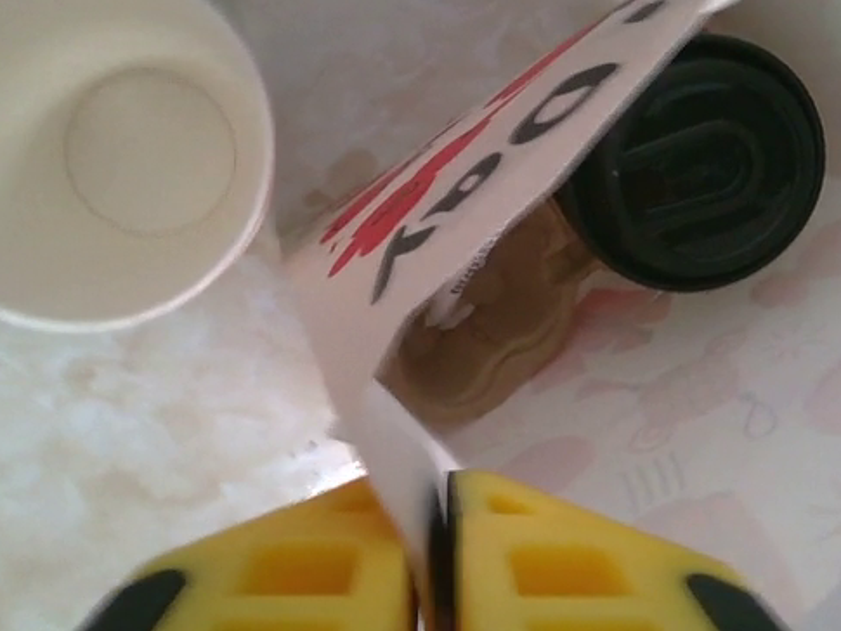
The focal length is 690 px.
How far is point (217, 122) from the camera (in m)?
0.310
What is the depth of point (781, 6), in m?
0.262
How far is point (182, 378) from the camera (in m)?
0.318
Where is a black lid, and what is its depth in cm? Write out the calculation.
Pixel: (697, 186)
Edges: (620, 271), (798, 79)
Apparent size = √((798 − 620)² + (271 − 79)²) = 262 px
Actual size ≈ 9.0 cm
Distance from the camera = focal length × actual size ÷ apparent size = 690 × 9.0 ÷ 262 = 23.7 cm
